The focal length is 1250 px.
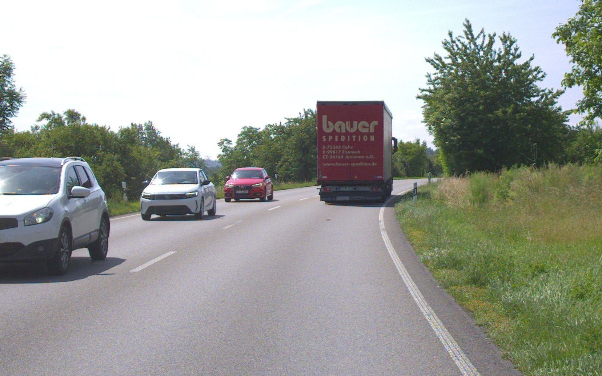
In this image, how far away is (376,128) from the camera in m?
46.4

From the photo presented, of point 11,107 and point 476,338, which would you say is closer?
point 476,338

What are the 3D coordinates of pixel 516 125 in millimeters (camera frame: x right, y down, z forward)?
(11772, -3384, 67935)

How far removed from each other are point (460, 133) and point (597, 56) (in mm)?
40600

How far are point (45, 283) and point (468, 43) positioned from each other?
5830 cm

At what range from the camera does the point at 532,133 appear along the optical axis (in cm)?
6769

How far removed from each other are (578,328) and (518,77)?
5946 cm

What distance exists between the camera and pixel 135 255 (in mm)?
20806

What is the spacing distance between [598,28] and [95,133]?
36.2 m

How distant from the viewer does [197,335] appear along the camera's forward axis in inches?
442

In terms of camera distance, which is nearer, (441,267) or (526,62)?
(441,267)

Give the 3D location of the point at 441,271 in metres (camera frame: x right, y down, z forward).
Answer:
(2.02, 1.19, 17.92)

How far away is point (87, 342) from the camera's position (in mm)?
10771

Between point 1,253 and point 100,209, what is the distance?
1916 mm

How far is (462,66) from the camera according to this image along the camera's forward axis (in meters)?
70.0

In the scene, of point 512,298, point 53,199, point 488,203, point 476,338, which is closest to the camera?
point 476,338

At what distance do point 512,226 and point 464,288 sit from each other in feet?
43.5

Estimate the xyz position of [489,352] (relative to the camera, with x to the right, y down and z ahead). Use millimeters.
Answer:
(1553, 1350, 10260)

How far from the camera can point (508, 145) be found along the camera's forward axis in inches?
2759

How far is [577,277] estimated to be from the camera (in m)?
14.8

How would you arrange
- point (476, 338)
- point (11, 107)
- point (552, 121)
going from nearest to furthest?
point (476, 338)
point (11, 107)
point (552, 121)

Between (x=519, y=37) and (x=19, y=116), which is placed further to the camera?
(x=519, y=37)

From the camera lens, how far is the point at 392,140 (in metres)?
46.4
